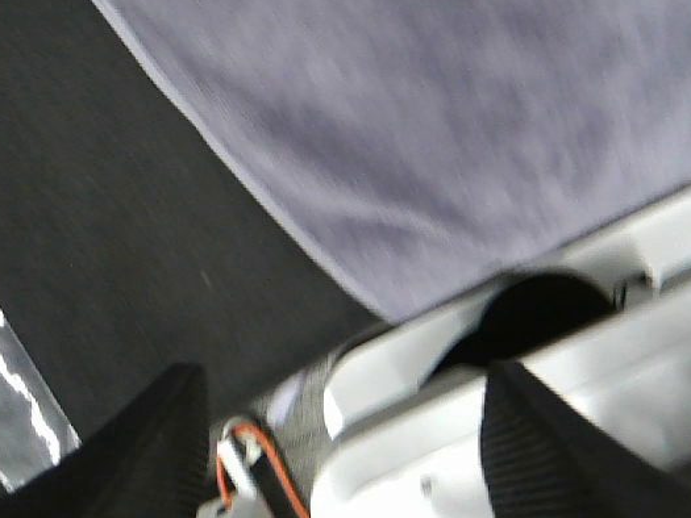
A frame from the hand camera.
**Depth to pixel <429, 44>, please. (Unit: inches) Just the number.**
9.8

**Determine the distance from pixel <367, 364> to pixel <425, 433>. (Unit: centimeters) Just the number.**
17.7

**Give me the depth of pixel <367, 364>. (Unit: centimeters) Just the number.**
62.0

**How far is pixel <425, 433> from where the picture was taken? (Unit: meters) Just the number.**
0.447

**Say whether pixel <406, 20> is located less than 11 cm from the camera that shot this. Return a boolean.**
false

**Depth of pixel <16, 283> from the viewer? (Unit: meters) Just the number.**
0.283

